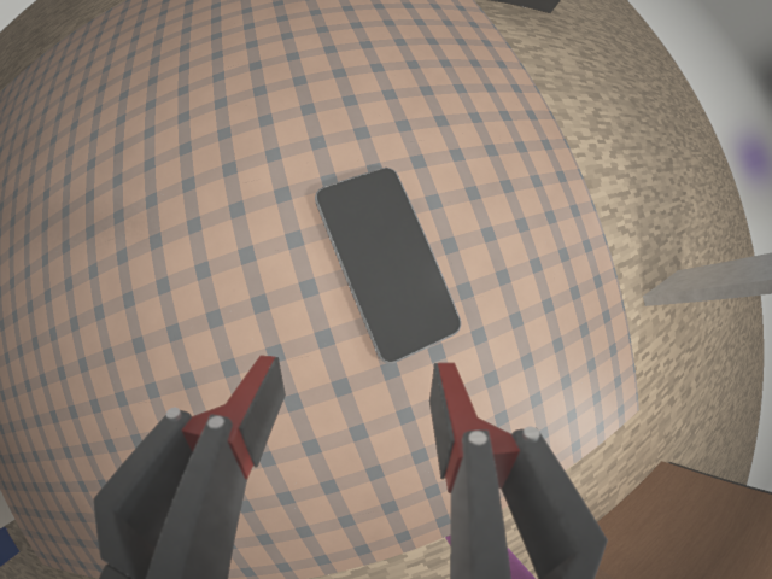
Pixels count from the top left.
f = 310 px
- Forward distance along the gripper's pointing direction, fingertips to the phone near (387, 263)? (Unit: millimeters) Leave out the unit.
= 155
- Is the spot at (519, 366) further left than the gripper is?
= No
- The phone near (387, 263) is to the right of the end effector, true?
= Yes
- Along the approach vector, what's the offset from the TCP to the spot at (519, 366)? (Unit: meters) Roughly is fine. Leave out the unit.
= 0.14
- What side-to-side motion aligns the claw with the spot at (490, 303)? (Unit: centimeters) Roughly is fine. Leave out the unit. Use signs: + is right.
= 11
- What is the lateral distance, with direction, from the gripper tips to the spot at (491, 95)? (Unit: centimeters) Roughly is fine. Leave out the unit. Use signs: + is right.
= 13
